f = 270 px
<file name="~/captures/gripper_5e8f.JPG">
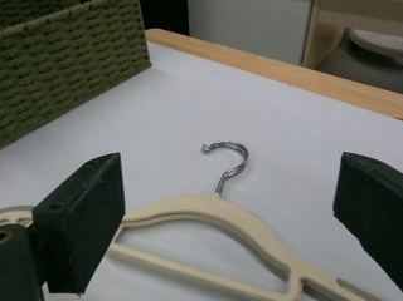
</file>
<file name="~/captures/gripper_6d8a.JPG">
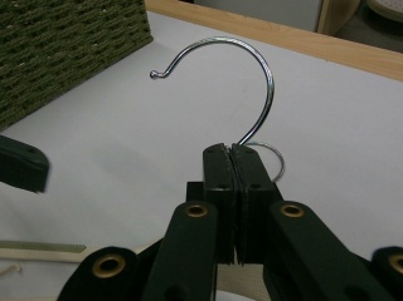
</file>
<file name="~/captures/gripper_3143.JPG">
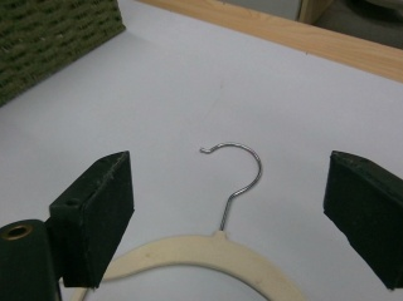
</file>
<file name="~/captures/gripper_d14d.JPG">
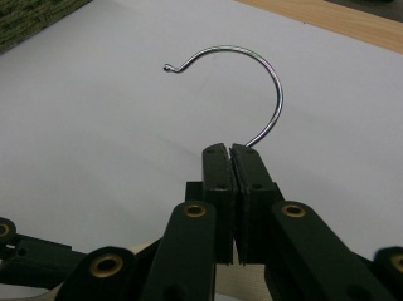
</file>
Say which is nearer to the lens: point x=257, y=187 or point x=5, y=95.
Point x=257, y=187
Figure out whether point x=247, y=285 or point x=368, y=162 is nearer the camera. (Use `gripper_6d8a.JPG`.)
Point x=247, y=285
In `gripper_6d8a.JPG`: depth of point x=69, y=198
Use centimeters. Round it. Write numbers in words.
Twenty-two centimetres
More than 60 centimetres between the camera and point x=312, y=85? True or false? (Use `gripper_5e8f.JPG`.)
False
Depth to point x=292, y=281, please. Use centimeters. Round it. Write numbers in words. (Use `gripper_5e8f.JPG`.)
Twenty centimetres
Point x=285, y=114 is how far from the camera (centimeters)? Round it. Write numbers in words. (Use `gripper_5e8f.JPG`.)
Thirty-four centimetres
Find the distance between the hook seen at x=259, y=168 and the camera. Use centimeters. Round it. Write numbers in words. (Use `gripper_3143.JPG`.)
Twenty-one centimetres
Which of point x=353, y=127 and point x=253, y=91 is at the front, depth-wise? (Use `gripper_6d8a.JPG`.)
Point x=353, y=127
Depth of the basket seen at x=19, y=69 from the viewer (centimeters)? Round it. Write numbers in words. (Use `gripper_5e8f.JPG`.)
Thirty-one centimetres
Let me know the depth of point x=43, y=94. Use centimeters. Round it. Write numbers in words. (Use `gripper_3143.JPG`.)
Twenty-eight centimetres
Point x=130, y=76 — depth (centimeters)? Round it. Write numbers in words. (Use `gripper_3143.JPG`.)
Twenty-nine centimetres
